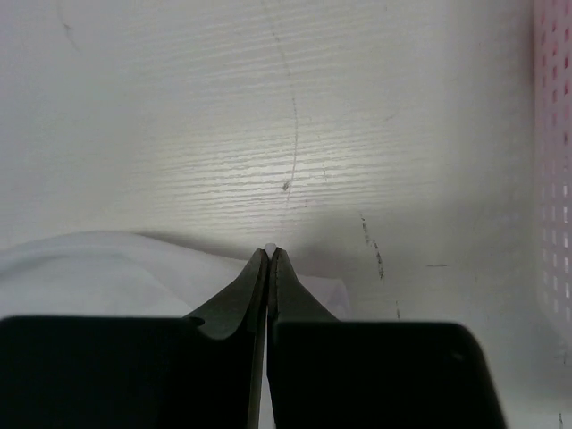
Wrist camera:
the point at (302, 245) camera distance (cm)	20
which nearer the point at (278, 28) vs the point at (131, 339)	point at (131, 339)
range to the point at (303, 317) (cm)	8
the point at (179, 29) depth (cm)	20
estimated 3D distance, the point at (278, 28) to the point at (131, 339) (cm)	20
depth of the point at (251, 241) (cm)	20
